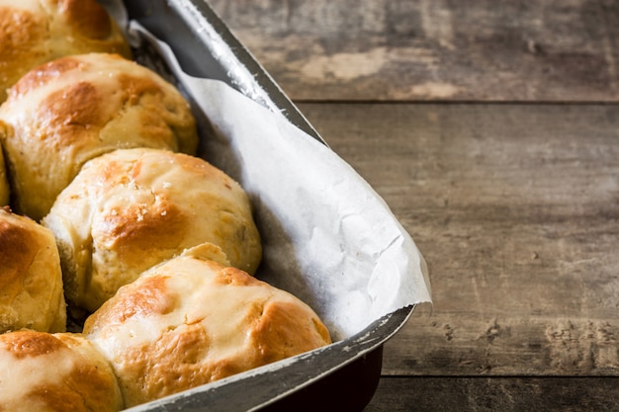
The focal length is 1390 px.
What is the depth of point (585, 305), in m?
0.555
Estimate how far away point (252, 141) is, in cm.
53.4
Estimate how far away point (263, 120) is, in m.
0.522
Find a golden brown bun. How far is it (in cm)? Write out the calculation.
Position in the image: (197, 327)
Endpoints: (88, 337), (315, 315)
Span in the image = √((315 - 88)² + (337 - 315)²) = 228 px
Physical span ≈ 7.3 cm
Distance = focal length × physical span / span in the image = 1390 × 7.3 / 228 = 44.5 cm
